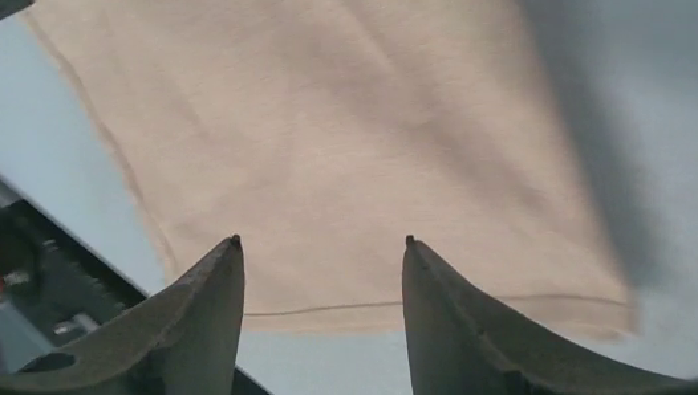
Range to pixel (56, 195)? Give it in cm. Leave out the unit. 38.4
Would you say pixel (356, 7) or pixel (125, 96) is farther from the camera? pixel (125, 96)
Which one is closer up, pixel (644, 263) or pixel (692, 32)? pixel (692, 32)
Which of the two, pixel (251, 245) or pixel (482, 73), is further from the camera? pixel (251, 245)
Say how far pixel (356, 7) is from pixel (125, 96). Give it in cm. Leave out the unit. 15.5
